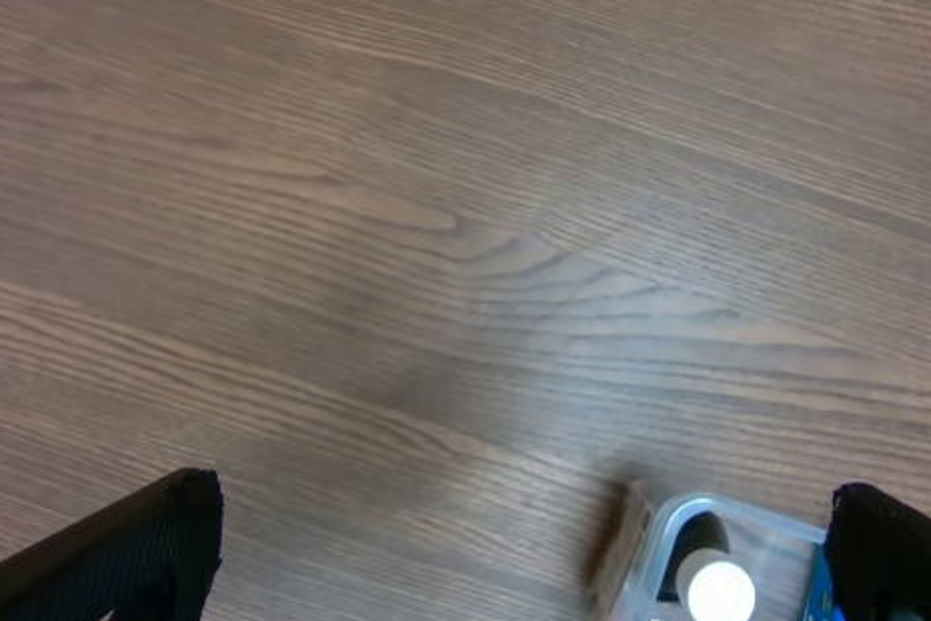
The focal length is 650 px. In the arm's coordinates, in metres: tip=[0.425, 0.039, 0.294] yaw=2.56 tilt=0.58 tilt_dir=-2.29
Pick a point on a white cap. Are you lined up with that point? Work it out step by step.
White cap: pixel (713, 583)
Where the gripper would land: (475, 388)
Error right in the picture ≈ 0.101 m
Error up in the picture ≈ -0.076 m
Picture right, in the arm's axes = (cos(yaw), sin(yaw)) = (cos(2.56), sin(2.56)) = (-0.836, 0.549)
Picture up, in the arm's axes = (-sin(yaw), cos(yaw)) = (-0.549, -0.836)
Move = error right × picture right + error up × picture up = 0.101 × (-0.836, 0.549) + (-0.076) × (-0.549, -0.836) = (-0.043, 0.119) m
New position = tip + move = (0.425, 0.039) + (-0.043, 0.119) = (0.382, 0.158) m
Distance to move = √((-0.043)² + 0.119²) = 0.127 m
Lined up (within 0.02 m)? 0.127 ≥ 0.02, so no
